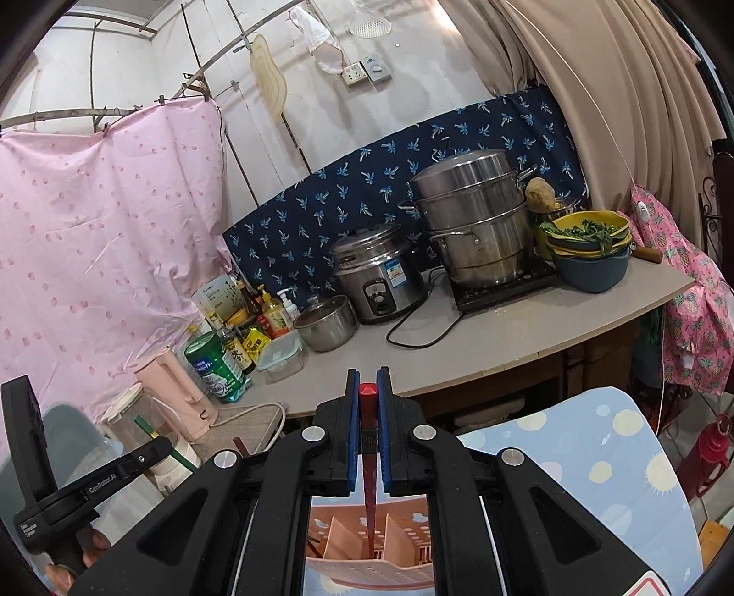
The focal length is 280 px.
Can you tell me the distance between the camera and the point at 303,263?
1.14m

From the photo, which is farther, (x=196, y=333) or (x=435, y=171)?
(x=196, y=333)

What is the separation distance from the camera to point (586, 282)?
50.2 cm

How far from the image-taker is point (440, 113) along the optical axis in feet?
2.86

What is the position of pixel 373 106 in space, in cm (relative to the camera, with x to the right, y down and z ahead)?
(1.8, -77.6, 89.6)

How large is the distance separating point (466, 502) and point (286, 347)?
0.81 meters

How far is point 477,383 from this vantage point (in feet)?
2.04

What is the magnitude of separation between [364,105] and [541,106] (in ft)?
2.17

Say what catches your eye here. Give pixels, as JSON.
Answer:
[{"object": "red chopstick", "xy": [368, 459]}]

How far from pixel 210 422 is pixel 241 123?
1181 mm

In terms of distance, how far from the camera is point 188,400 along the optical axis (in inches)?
23.06

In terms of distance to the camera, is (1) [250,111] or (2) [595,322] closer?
(2) [595,322]

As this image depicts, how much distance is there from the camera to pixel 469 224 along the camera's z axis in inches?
23.08

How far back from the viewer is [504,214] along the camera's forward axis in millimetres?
562

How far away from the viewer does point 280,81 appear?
0.66 metres

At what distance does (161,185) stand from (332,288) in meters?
0.82

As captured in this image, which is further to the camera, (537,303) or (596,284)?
(537,303)

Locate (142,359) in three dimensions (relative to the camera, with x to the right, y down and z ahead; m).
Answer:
(-0.664, 0.152, 0.630)
